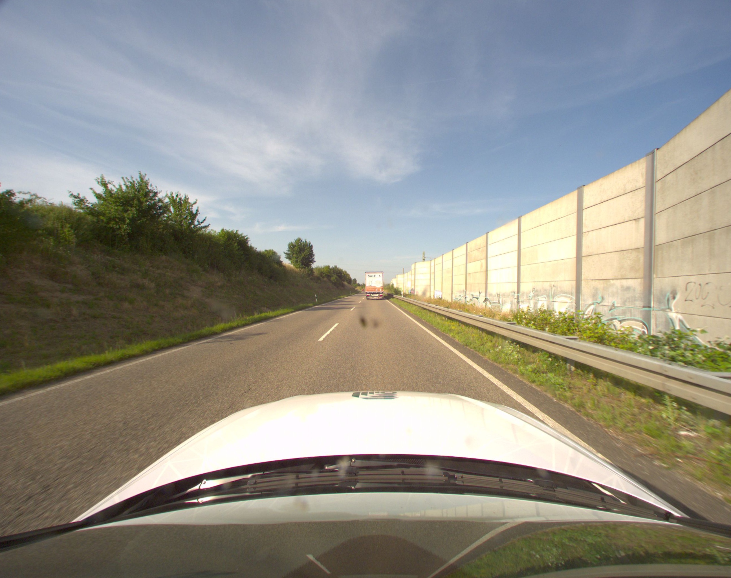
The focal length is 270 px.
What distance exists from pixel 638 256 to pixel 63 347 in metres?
17.8

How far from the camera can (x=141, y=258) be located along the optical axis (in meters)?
16.0

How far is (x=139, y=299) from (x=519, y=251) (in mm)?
20300

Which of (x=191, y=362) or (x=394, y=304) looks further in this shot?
(x=394, y=304)

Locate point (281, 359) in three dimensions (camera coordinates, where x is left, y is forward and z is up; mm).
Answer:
(1991, 6144, -1590)

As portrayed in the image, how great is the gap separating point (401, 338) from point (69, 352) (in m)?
9.14

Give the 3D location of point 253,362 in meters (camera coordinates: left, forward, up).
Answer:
(2.51, 5.88, -1.59)

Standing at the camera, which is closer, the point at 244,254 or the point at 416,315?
the point at 416,315

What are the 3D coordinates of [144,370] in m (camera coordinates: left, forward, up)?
(4.48, 5.43, -1.62)

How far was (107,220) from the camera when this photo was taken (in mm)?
14579

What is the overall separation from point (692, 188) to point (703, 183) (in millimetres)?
410

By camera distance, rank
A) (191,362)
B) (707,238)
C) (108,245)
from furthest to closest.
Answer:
1. (108,245)
2. (707,238)
3. (191,362)

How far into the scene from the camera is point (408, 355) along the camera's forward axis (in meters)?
6.32

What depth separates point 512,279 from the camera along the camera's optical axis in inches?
704

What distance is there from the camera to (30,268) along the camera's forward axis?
9.18 metres

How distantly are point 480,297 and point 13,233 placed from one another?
84.1 feet

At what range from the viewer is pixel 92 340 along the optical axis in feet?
27.0

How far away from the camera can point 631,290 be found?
31.2 ft

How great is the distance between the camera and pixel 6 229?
891cm

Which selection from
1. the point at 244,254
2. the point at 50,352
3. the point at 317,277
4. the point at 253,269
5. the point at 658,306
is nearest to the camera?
the point at 50,352

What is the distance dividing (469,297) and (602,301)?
602 inches

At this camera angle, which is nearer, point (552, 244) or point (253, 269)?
point (552, 244)

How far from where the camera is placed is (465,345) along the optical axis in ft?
23.7
